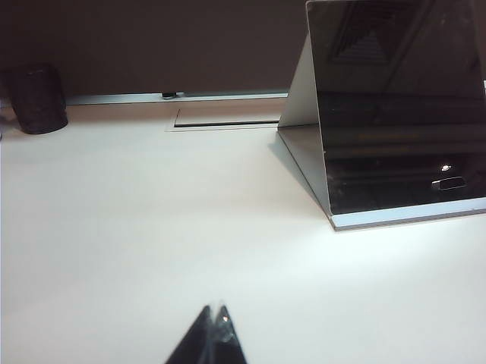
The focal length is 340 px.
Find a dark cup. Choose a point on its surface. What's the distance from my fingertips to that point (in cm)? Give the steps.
Where the fingertips would meet: pixel (215, 315), depth ≈ 11.4 cm
Dark cup: pixel (33, 85), depth ≈ 52.2 cm
Forward = object depth - fingertip depth = 52.2 - 11.4 = 40.8 cm
Right of the fingertips ≈ -31.5 cm
Down from the fingertips ≈ -19.3 cm
Total distance = √(forward² + right² + down²) = √(40.8² + (-31.5)² + (-19.3)²) = 55.0 cm
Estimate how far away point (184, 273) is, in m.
0.292
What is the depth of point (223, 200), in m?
0.384
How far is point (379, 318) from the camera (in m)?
0.253
